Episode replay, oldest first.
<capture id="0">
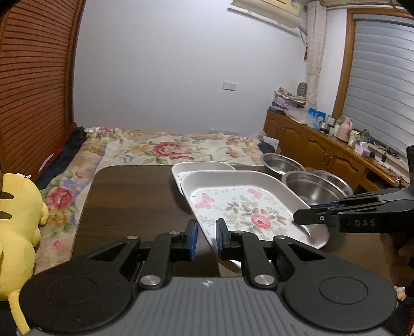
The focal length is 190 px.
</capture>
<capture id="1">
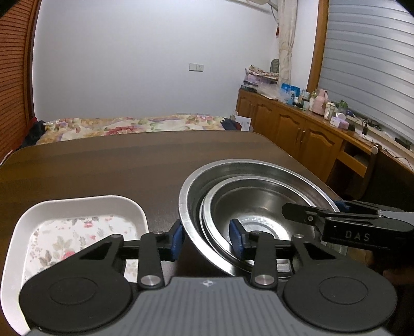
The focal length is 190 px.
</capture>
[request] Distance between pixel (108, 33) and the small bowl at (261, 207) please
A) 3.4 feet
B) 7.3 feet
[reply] B
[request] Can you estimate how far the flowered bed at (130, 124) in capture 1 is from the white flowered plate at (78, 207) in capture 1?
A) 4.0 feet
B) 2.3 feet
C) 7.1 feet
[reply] A
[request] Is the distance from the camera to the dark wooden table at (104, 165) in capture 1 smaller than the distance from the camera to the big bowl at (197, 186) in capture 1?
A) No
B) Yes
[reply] A
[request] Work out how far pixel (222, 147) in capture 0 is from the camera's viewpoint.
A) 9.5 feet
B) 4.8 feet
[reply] B
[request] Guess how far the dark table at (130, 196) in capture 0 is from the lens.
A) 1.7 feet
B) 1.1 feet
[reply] B
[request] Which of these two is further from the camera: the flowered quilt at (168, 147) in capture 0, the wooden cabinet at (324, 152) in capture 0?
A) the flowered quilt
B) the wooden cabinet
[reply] B
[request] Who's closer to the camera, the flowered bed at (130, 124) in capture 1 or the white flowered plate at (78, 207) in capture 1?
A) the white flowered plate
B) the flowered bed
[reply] A
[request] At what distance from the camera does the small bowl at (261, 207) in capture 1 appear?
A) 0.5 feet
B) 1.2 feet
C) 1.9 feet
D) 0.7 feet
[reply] D
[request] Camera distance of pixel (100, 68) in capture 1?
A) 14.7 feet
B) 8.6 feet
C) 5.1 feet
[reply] C
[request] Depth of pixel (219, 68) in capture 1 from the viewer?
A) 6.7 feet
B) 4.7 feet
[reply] A
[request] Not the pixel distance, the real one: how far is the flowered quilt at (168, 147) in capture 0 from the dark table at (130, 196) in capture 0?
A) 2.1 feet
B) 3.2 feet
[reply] B
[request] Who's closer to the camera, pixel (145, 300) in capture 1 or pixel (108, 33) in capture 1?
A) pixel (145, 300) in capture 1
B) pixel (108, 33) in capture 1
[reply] A
